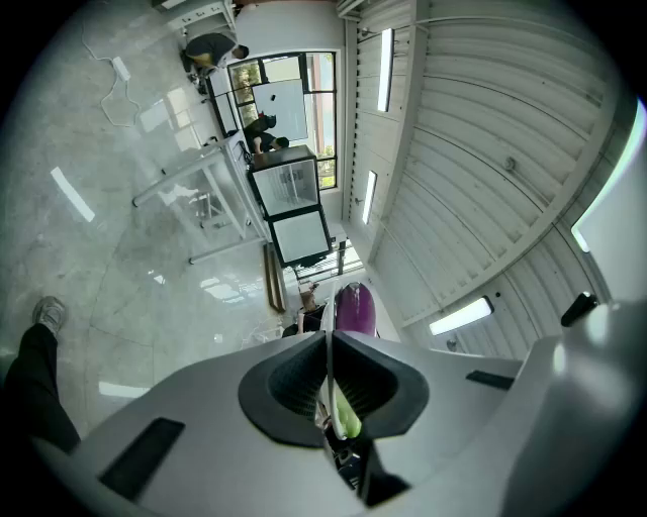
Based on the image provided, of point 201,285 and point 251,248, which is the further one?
point 251,248

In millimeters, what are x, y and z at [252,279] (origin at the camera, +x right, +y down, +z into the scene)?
(-1174, 354, 2337)

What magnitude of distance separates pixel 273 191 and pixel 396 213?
2139 mm

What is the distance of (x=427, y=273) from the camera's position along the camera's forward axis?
6.911 ft

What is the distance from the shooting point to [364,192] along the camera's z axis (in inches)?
130.04

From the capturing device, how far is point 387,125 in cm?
181.3

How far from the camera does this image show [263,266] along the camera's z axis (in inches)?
125.17

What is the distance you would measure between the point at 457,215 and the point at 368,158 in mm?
2089

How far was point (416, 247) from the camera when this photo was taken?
222.2cm

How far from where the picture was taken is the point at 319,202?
1117 mm

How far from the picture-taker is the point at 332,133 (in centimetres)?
286.7

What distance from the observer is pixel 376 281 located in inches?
144.89

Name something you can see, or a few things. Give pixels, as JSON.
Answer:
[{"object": "eggplant", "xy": [355, 307]}]

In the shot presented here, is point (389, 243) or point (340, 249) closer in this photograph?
point (389, 243)

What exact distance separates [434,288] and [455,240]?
2.814 ft

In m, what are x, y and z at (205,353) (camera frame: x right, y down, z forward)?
(-0.879, 0.717, 0.850)

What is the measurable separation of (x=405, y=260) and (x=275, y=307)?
2.703 meters
